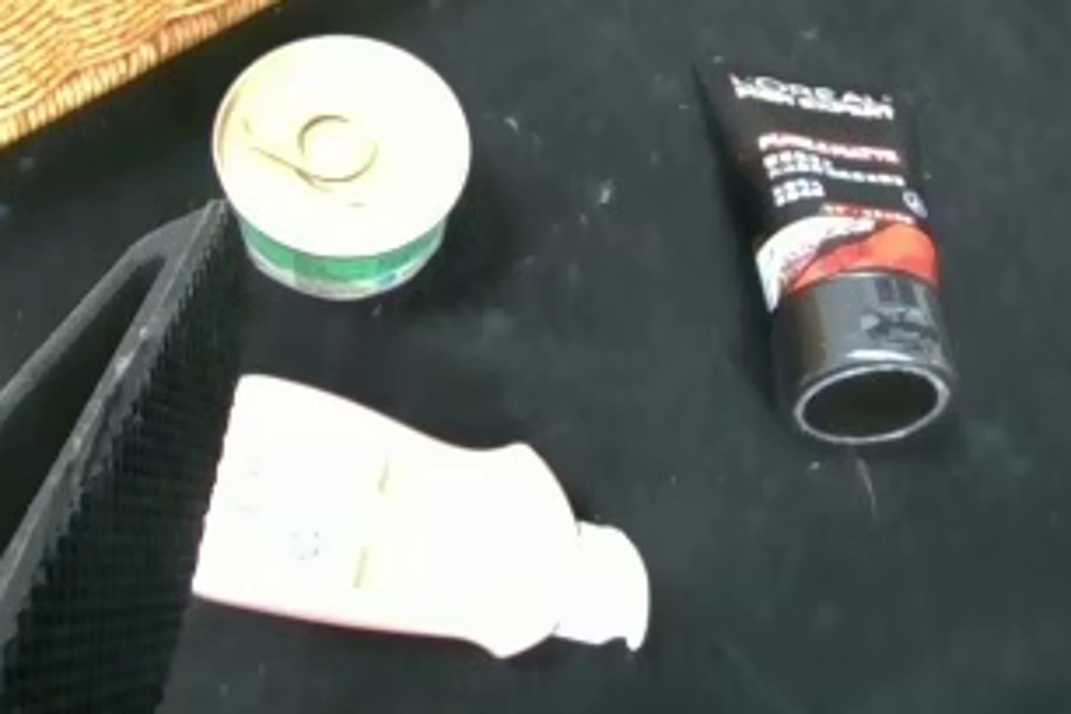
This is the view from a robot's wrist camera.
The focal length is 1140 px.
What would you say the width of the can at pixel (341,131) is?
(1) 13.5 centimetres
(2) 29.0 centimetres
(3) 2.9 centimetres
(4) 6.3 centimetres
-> 4
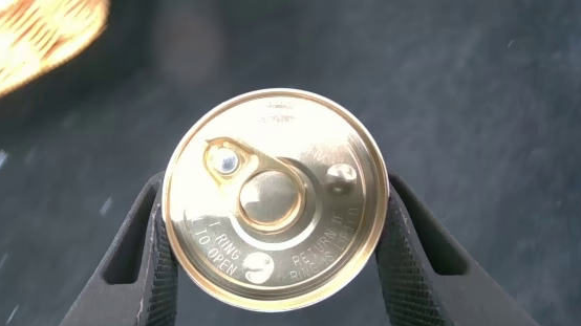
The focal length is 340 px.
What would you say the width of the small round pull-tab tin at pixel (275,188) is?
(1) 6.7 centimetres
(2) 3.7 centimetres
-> 1
